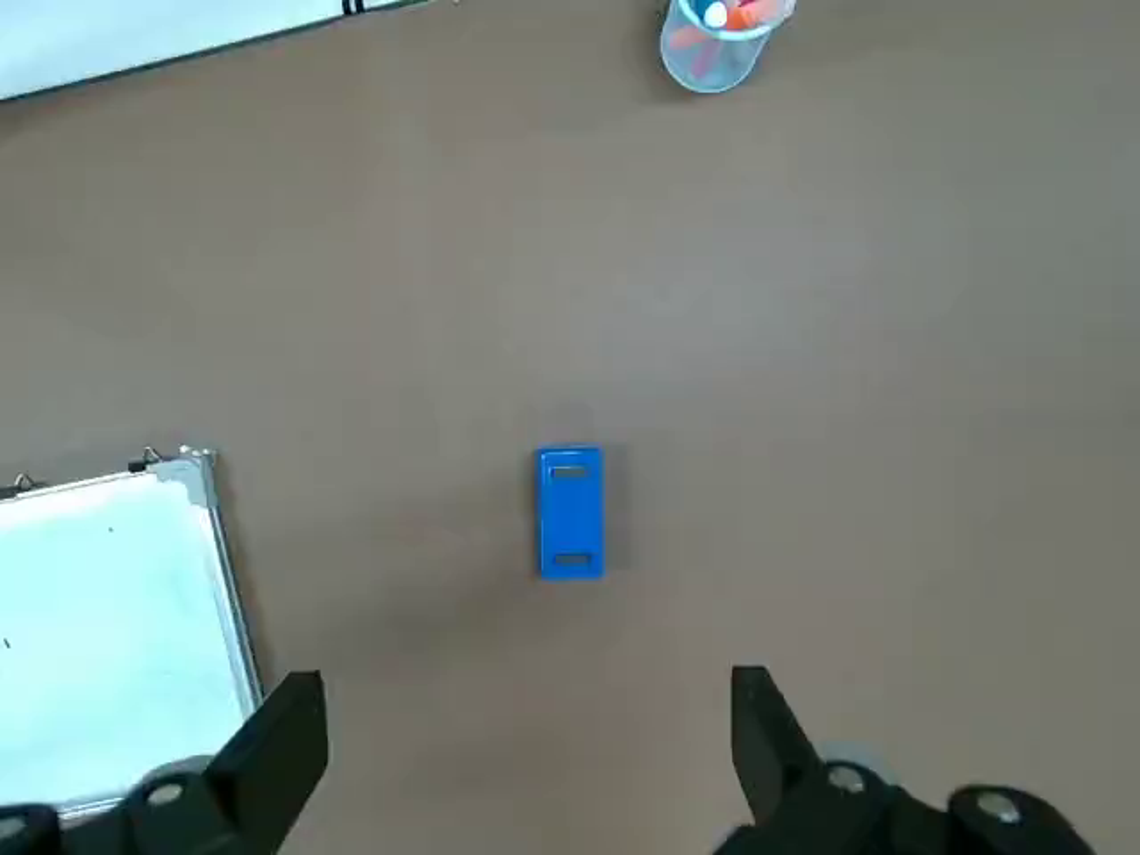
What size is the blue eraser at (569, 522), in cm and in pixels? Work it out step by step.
True span ≈ 11.1 cm
Edge pixels: (568, 445), (571, 579)
Span in the image = √((571 − 568)² + (579 − 445)²) = 134 px
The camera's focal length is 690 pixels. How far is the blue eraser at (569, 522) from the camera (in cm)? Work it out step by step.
Distance = focal length × true span ÷ span in the image = 690 × 11.1 ÷ 134 = 57.2 cm
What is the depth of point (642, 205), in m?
0.580
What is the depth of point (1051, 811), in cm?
8.8
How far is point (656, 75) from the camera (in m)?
0.573
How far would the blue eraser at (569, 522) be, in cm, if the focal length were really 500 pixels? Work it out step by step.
Distance = focal length × true span ÷ span in the image = 500 × 11.1 ÷ 134 = 41.4 cm
